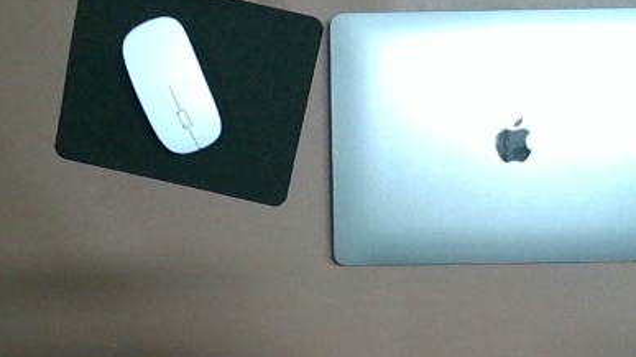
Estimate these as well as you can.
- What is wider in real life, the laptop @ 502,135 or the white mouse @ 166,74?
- The laptop
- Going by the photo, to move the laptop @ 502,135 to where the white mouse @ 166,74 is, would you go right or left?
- Left
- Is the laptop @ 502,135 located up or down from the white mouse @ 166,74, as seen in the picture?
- Down
